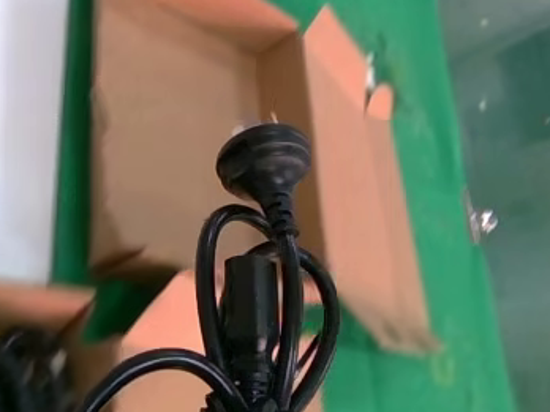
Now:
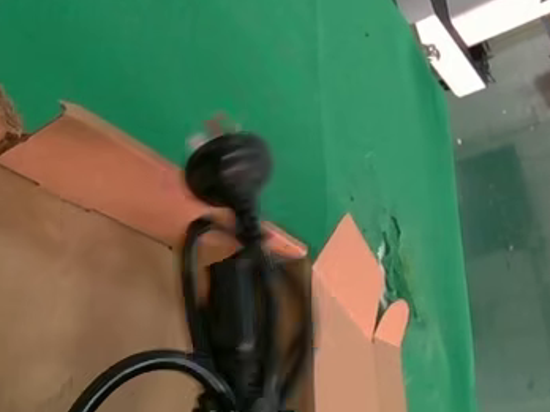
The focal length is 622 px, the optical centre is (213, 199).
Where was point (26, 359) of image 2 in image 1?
[138, 76]
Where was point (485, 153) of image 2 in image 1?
[518, 35]
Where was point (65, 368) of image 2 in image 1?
[159, 85]
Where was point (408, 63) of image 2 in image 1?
out of view
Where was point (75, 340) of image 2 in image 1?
[162, 72]
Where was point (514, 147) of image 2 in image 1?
out of view
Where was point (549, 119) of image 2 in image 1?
out of view
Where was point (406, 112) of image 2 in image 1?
out of view
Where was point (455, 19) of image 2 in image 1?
out of view
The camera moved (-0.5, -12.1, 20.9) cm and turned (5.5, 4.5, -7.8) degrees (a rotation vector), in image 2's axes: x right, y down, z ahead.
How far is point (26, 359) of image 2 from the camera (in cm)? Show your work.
Match in image 1: (138, 76)
Lens distortion: small
Without the rotation = (138, 76) rotated by (-5.5, -4.5, 7.8) degrees = (103, 124)
Disparity in y = 124 - 359 = -235 px
Pixels from centre = 124 - 199 = -75 px
Depth = (focal length × move down - pixels from centre × move ahead) / disparity = (622 × (-12.1) - (-75) × 20.9) / (-235) = (-7526.2 - (-1567.5)) / (-235) = -5958.7 / (-235) = 25.4 cm
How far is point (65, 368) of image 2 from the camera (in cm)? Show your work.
Match in image 1: (159, 85)
Lens distortion: small
Without the rotation = (159, 85) rotated by (-5.5, -4.5, 7.8) degrees = (122, 135)
Disparity in y = 135 - 368 = -233 px
Pixels from centre = 135 - 199 = -64 px
Depth = (focal length × move down - pixels from centre × move ahead) / disparity = (622 × (-12.1) - (-64) × 20.9) / (-233) = (-7526.2 - (-1337.6)) / (-233) = -6188.6 / (-233) = 26.6 cm
